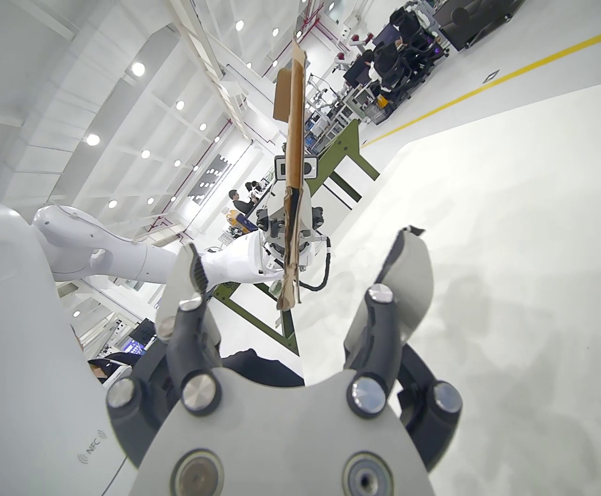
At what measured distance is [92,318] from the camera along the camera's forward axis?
4.251 meters

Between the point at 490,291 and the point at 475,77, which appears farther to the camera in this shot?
the point at 475,77

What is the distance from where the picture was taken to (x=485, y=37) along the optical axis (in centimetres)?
252.8

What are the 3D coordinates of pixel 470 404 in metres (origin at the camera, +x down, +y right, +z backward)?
(0.144, 0.157, -0.182)

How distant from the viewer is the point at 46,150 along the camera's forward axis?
9.838ft

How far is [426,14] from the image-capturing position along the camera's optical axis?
3.234 meters

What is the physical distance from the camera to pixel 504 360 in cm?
18.0

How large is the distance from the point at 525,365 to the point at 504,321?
0.141 feet

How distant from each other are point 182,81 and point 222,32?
136.0cm

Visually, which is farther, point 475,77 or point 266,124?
point 266,124

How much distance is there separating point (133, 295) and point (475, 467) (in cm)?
528.3

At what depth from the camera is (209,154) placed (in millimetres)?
5963

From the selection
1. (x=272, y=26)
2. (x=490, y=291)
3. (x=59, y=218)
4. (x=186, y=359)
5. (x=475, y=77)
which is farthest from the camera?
(x=272, y=26)

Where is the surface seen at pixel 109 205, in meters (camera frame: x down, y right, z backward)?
(-0.735, -3.967, -4.830)

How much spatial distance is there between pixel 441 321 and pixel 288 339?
60.8 cm

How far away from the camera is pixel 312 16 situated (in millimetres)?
5594

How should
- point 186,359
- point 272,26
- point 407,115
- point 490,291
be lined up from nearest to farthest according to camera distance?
point 186,359 → point 490,291 → point 407,115 → point 272,26

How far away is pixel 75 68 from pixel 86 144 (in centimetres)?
128.3

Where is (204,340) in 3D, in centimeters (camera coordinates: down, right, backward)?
(3.5, -3.0, -7.7)

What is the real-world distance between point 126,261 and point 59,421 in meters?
0.311

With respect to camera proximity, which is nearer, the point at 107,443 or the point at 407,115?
the point at 107,443

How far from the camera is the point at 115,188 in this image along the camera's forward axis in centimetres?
474.6

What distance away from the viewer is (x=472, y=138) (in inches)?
15.94
